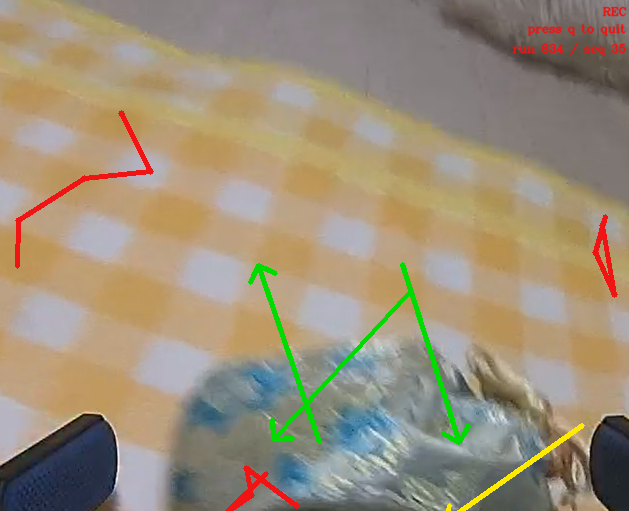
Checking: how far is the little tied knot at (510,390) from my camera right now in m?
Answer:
Depth: 0.171m.
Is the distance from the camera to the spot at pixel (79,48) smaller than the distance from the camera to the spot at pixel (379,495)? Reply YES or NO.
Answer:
NO
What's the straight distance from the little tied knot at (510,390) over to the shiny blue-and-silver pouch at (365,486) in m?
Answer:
Best guess: 0.055m.
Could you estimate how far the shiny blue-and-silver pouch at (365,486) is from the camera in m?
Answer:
0.134m.
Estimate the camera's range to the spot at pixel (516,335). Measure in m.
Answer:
It's roughly 0.242m from the lens.
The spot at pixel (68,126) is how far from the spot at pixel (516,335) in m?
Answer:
Estimated: 0.182m.
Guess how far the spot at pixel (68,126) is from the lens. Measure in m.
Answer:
It's 0.260m away.
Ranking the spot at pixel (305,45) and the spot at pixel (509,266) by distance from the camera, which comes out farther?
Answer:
Probably the spot at pixel (305,45).
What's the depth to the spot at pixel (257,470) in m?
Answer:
Depth: 0.137m.
